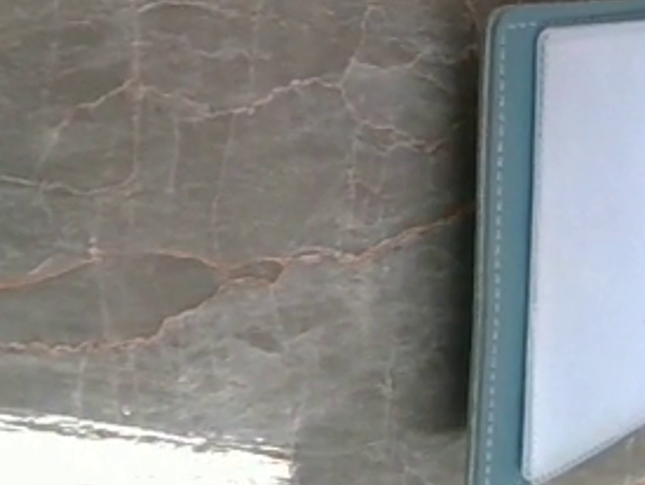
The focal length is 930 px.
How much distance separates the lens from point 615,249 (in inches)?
8.01

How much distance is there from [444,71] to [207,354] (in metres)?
0.07

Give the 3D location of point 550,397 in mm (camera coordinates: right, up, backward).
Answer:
(48, -32, -202)

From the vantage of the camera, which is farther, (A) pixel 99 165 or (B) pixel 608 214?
(B) pixel 608 214

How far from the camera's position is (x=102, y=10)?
150 mm

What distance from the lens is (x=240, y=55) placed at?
0.16 meters

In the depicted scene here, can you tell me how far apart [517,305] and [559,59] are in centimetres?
5.0

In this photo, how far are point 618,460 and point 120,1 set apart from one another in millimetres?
172

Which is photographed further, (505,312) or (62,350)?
(505,312)

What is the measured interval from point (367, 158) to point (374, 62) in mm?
19

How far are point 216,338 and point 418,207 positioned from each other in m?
0.05

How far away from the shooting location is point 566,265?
7.65 inches

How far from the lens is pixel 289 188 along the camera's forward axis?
0.18m

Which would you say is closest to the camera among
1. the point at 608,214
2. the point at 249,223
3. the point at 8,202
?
the point at 8,202

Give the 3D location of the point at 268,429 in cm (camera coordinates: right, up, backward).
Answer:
(-1.1, -3.7, -19.0)

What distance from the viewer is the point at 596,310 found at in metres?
0.20

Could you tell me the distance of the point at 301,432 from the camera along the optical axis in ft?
0.64

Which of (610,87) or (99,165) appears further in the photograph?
(610,87)

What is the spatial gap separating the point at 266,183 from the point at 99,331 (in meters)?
0.04

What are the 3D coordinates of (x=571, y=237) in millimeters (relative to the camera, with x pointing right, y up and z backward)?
(51, 1, -193)

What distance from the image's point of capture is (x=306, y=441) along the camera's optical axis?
19.6 cm

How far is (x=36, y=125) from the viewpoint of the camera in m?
0.15

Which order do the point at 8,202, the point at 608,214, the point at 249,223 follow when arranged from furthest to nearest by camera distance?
1. the point at 608,214
2. the point at 249,223
3. the point at 8,202
